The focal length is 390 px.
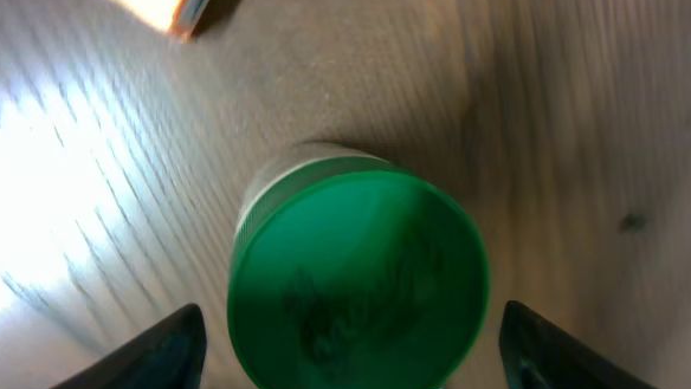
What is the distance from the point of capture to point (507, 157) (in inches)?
7.35

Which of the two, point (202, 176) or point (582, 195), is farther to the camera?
point (582, 195)

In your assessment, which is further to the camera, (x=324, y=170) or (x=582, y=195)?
(x=582, y=195)

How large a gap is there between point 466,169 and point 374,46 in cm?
7.1

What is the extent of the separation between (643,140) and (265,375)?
8.72 inches

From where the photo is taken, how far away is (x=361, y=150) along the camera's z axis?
0.17 m

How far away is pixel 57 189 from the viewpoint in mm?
149

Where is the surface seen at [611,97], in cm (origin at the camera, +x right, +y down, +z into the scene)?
(13.5, -4.9, 19.2)

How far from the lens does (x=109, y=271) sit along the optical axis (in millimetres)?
159

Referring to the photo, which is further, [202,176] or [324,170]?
[202,176]

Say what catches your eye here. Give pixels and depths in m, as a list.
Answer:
- green cap (357,289): 0.095 m

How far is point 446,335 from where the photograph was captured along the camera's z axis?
0.10m

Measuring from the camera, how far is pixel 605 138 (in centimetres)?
19.6

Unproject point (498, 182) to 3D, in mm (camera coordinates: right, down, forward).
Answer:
(76, -6, 188)

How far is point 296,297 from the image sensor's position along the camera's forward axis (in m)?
0.09

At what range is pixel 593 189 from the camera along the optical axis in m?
0.20

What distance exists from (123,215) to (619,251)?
252 mm

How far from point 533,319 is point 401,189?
3.8 cm
